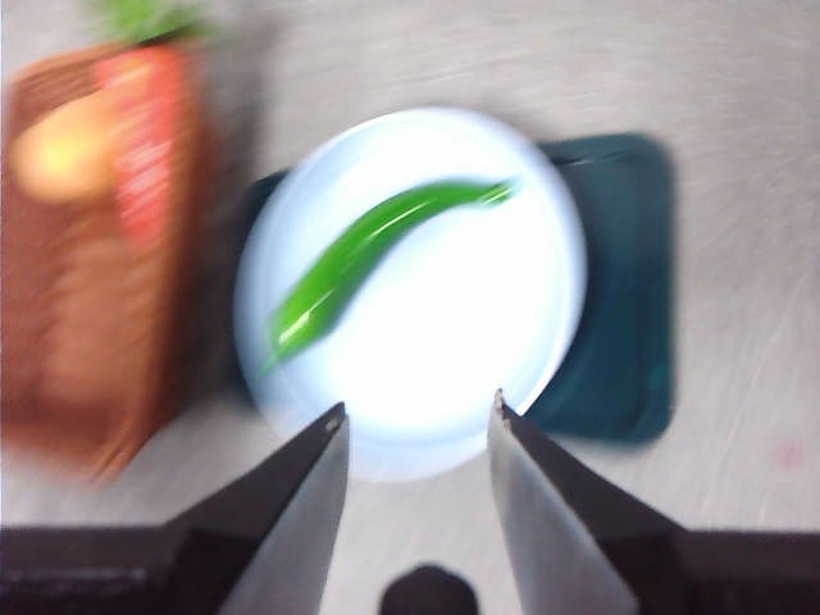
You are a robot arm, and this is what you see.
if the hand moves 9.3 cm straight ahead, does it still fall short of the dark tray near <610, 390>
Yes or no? Yes
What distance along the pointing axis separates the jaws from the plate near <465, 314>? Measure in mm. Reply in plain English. To be level with the plate near <465, 314>, the gripper must still advance 186 mm.
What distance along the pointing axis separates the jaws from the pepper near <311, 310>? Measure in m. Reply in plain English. Along where the gripper points, the separation between its tips and the pepper near <311, 310> is 0.196 m.
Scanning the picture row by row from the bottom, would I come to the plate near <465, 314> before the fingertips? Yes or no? No.
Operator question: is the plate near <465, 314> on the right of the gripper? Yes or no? Yes
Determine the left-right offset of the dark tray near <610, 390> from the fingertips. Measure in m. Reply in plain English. Compared with the fingertips, the dark tray near <610, 390> sits off to the side by 0.091 m right.
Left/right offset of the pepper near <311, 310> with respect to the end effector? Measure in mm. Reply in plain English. The lateral move that lines the hand up with the pepper near <311, 310> is 61 mm left.
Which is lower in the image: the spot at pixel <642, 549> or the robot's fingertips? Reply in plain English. In the image, the spot at pixel <642, 549> appears lower than the robot's fingertips.
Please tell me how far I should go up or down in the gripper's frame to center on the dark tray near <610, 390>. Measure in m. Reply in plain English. The TCP, moving up or down in the gripper's frame to center on the dark tray near <610, 390>, needs to go 0.067 m down.
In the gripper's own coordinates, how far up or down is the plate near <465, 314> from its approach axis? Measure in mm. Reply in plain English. For the arm to point straight at the plate near <465, 314>, its up/down shift in the gripper's frame is 46 mm down.
